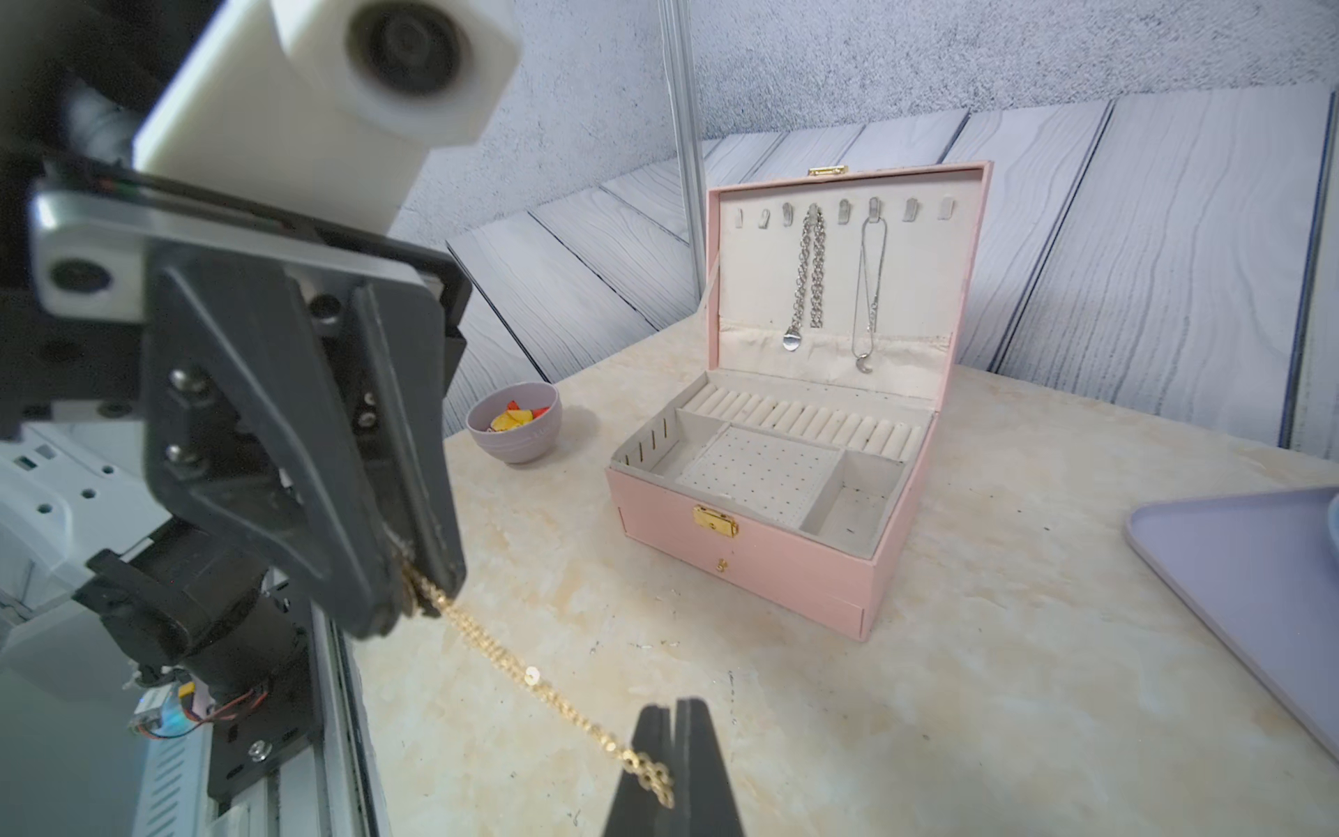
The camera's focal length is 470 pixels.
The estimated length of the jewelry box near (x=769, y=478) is 32.7 centimetres.
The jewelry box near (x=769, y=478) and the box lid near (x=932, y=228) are 22.0 centimetres apart.
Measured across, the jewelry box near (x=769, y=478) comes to 23.3 centimetres.
